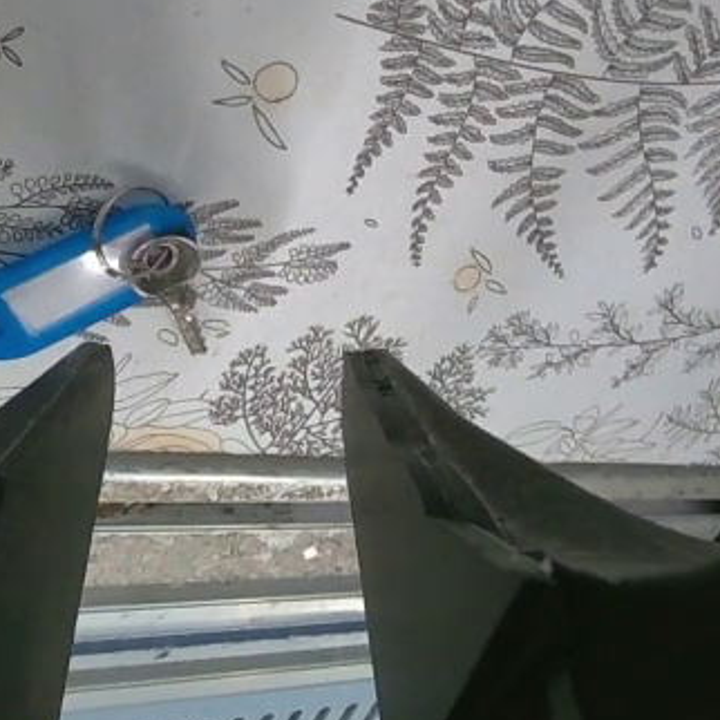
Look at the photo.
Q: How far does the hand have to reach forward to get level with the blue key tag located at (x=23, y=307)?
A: Something like 1.8 centimetres.
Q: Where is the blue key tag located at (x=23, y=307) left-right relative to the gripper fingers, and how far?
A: Roughly 3.8 centimetres left for the blue key tag located at (x=23, y=307).
